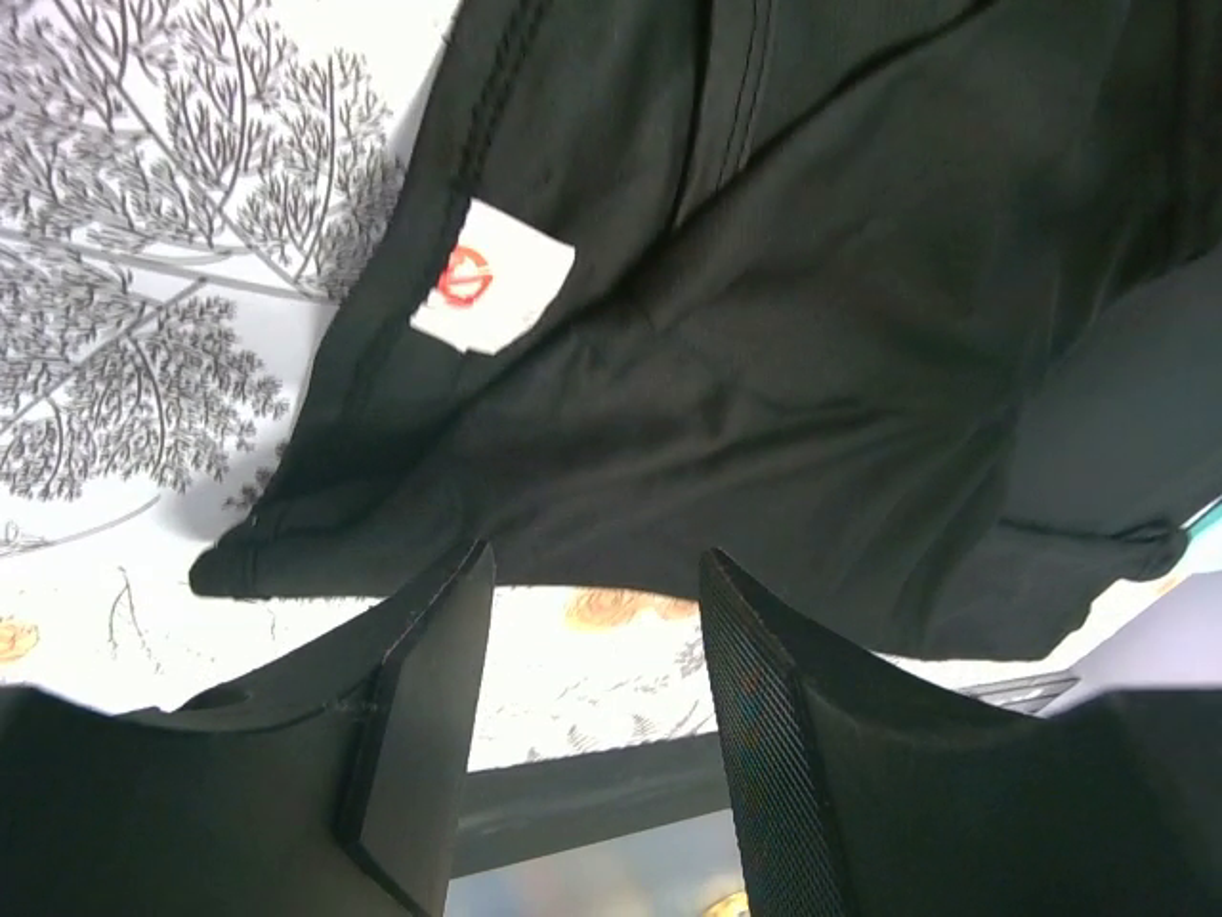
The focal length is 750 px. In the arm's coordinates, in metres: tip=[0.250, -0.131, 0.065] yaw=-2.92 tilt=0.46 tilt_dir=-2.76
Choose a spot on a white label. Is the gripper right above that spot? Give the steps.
White label: at (506, 272)
Going straight down, the gripper lands at: (506, 414)
Error right in the image ≈ 0.003 m
Error up in the image ≈ 0.039 m
Image right, in the arm's axes = (cos(yaw), sin(yaw)) = (cos(-2.92), sin(-2.92)) = (-0.976, -0.220)
Image up, in the arm's axes = (-sin(yaw), cos(yaw)) = (0.220, -0.976)
Move = error right · image right + error up · image up = 0.003 · (-0.976, -0.220) + 0.039 · (0.220, -0.976) = (0.006, -0.039) m
Goal = tip + move = (0.250, -0.131) + (0.006, -0.039) = (0.256, -0.170) m
Length of the move = √(0.006² + (-0.039)²) = 0.039 m
Lined up (within 0.02 m)? 0.039 ≥ 0.02, so no
